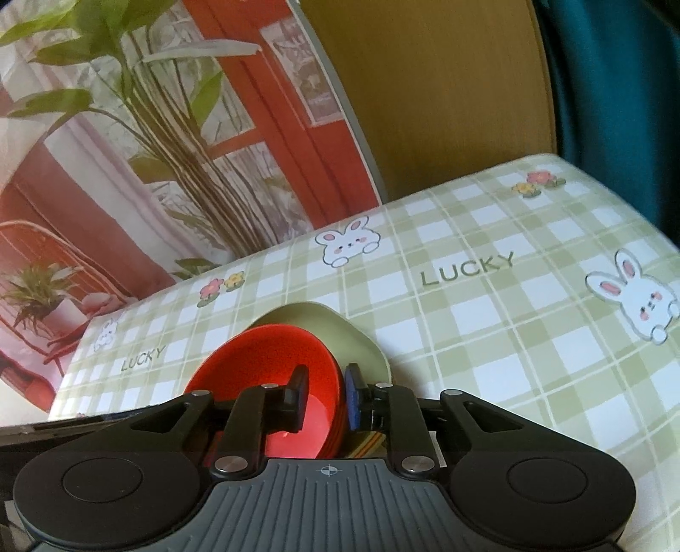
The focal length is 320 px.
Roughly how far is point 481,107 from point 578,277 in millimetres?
271

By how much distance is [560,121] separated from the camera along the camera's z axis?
0.315 metres

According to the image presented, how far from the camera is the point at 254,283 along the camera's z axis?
391mm

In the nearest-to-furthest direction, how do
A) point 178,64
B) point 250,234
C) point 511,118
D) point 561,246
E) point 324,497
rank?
point 324,497 < point 561,246 < point 178,64 < point 511,118 < point 250,234

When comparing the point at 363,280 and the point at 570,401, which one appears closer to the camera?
the point at 570,401

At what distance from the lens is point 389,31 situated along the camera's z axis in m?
0.274

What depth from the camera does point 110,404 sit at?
13.38 inches

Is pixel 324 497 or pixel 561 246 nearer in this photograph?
pixel 324 497

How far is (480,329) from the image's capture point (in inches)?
8.77

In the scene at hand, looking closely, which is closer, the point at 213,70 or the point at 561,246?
the point at 561,246

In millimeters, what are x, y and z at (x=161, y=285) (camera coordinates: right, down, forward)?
(-311, -24, 547)

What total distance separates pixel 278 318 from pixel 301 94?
268 millimetres

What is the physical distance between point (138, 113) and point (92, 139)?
84mm

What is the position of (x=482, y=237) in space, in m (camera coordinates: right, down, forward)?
(0.157, -0.061, 0.287)

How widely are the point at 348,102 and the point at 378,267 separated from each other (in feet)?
0.689

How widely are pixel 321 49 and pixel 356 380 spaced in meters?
0.364

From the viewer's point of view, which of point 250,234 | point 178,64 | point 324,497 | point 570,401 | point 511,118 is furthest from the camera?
point 250,234

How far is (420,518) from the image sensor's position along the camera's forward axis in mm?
41

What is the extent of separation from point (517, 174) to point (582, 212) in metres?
0.117

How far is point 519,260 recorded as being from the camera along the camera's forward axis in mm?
249

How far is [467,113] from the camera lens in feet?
1.125

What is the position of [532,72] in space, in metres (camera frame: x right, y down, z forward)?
(0.276, -0.302, 0.275)

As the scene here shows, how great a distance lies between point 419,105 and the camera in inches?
13.46
